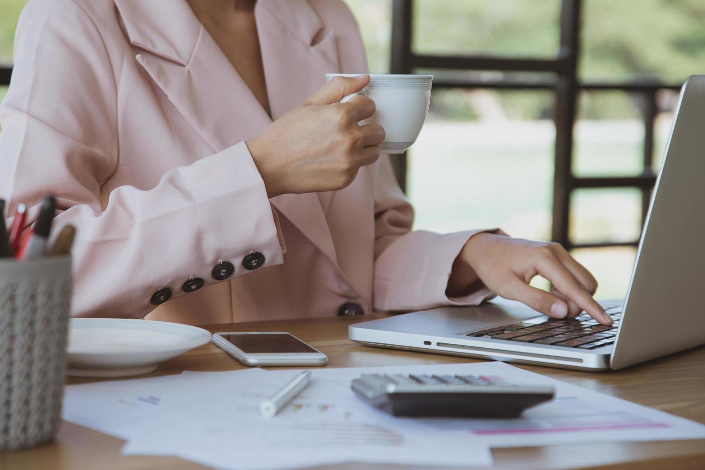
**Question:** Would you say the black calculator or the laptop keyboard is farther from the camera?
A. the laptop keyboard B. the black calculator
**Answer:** A. the laptop keyboard

